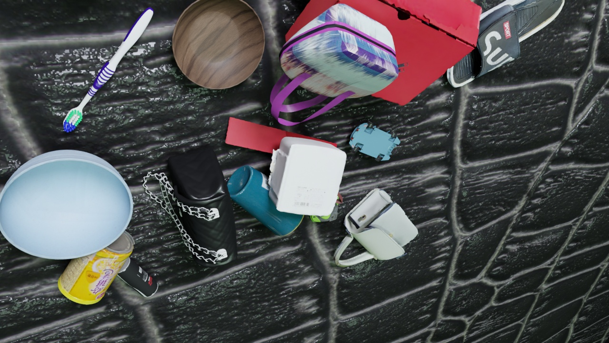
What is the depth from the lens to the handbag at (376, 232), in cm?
89.2
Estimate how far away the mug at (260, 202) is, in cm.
71.3
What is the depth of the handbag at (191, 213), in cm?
63.3
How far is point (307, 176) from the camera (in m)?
0.626
